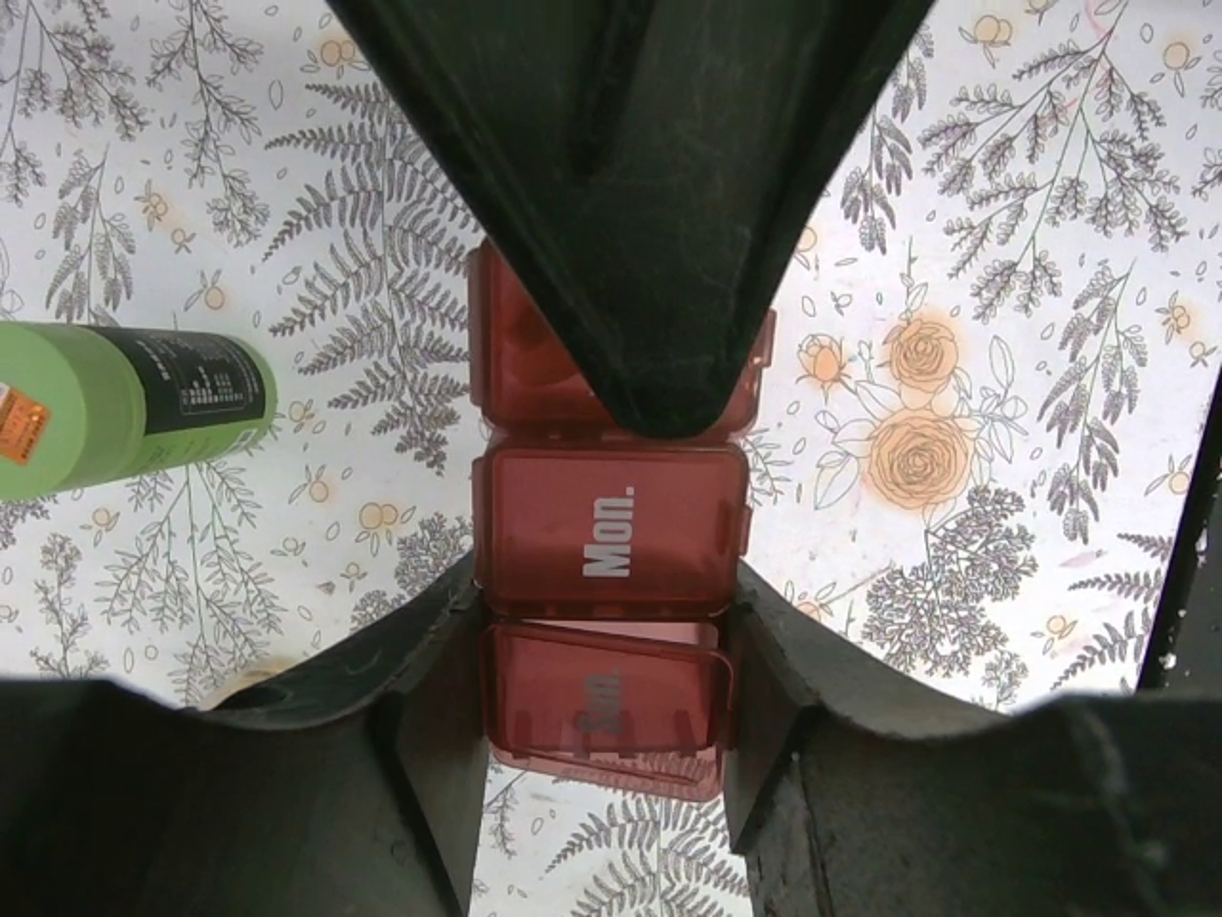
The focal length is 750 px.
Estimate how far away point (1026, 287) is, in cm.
28.6
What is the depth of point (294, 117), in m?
0.289
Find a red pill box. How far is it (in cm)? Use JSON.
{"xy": [617, 530], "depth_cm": 10.8}
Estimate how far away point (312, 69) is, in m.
0.286
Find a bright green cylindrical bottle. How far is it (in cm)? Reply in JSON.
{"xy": [104, 405], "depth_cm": 20.6}
